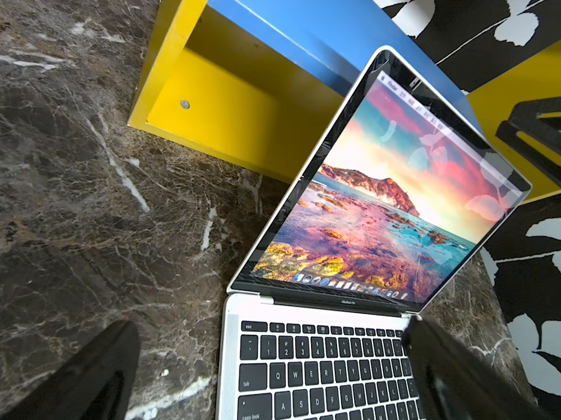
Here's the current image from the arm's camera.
Looking at this frame, how far are the fingertips from the laptop lid at <402, 192>? Give it in mm. Just the number.
Answer:
182
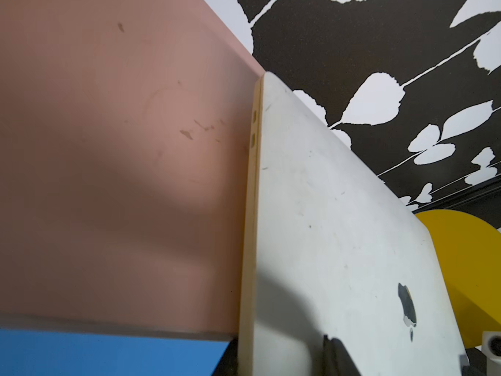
Looking at this frame, how far are the fingertips from the pale pink top board at <96, 96>? Give it in mm. Just the number.
Answer:
112
